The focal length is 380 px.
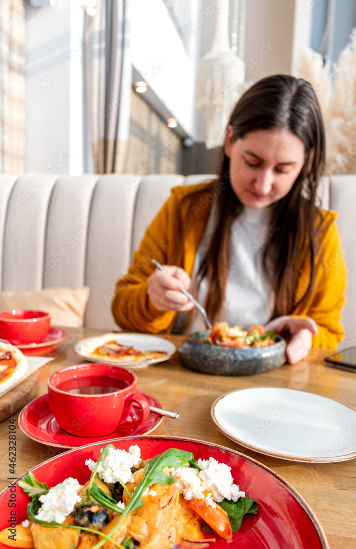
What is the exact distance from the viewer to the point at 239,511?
33 cm

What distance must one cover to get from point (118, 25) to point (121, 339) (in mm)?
3245

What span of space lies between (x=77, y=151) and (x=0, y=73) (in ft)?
2.53

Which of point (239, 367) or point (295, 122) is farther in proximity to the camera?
point (295, 122)

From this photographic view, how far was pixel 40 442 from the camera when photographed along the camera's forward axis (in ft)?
1.47

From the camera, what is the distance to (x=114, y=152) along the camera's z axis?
3285mm

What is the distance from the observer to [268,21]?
563cm

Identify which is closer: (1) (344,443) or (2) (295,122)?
(1) (344,443)

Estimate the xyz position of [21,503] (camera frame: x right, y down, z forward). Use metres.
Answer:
(-0.13, 0.19, 0.31)

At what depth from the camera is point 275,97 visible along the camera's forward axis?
1137mm

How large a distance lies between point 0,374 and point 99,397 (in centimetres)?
25

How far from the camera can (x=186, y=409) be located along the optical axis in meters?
0.61

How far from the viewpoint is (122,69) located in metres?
3.28

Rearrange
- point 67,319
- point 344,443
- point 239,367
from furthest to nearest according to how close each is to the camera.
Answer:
point 67,319
point 239,367
point 344,443

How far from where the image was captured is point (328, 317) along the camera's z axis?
4.15 ft

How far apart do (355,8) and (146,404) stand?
448cm

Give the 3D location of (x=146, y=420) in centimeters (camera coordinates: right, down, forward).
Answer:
(-4, 20, 52)

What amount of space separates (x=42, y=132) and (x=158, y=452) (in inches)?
128

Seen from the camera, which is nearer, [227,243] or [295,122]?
[295,122]

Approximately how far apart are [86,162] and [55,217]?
1.72 m

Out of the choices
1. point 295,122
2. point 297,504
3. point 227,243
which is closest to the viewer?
point 297,504

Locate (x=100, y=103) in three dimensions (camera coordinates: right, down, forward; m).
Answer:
(-0.66, -1.46, 3.25)

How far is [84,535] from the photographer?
0.29 m
